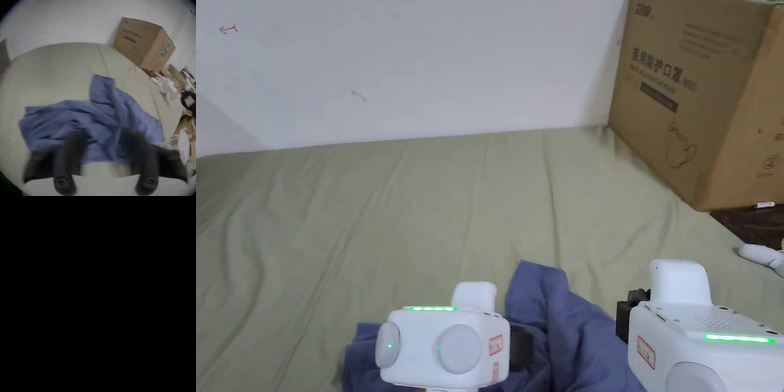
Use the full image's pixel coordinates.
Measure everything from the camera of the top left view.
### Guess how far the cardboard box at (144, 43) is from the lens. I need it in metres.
about 0.456 metres

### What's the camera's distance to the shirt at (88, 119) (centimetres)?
about 21.6 centimetres

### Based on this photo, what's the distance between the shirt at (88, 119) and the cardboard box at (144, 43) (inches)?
about 30.2 inches

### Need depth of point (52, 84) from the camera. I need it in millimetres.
about 287 millimetres

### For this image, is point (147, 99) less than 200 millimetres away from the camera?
no

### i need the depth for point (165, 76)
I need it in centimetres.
about 69.1 centimetres

